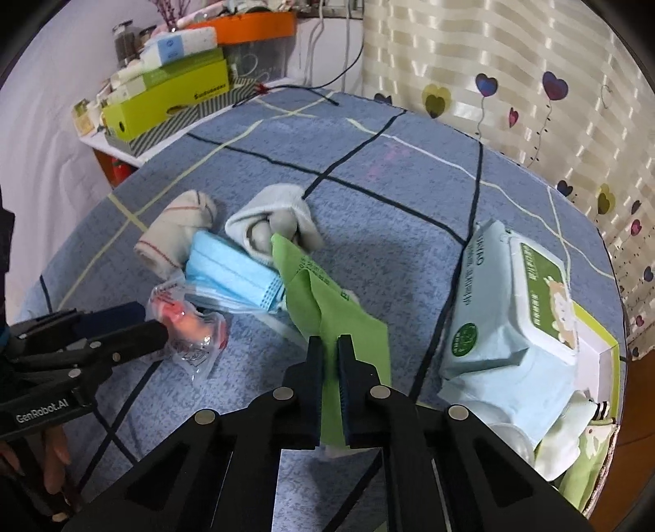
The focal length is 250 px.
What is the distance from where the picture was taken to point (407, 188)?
0.259 metres

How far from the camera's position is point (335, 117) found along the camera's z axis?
35.4cm

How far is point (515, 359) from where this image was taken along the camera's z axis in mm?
101

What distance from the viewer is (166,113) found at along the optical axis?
34.4 cm

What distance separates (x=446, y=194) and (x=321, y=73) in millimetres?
537

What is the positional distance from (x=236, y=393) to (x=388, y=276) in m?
0.142

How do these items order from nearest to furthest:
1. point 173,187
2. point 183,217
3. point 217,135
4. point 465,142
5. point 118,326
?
point 118,326
point 183,217
point 173,187
point 217,135
point 465,142

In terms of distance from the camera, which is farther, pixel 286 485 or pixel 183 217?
pixel 183 217

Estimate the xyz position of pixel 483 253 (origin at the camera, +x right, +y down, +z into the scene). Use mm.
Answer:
(123, -19, 170)

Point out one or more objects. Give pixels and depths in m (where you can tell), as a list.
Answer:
- blue tablecloth [409,196]: 0.251 m
- green cloth [327,295]: 0.124 m
- white tray [593,348]
- wipes pack [511,307]: 0.115 m

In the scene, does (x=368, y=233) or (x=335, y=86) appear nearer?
(x=368, y=233)

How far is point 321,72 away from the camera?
0.508 metres

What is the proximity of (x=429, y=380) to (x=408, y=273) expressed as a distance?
0.284 feet

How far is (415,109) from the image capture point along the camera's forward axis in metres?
0.414

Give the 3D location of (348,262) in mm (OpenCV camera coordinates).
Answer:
(17, -13, 203)

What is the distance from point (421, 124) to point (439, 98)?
0.095 metres

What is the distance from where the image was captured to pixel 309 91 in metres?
0.432

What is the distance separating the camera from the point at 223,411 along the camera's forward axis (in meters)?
0.138
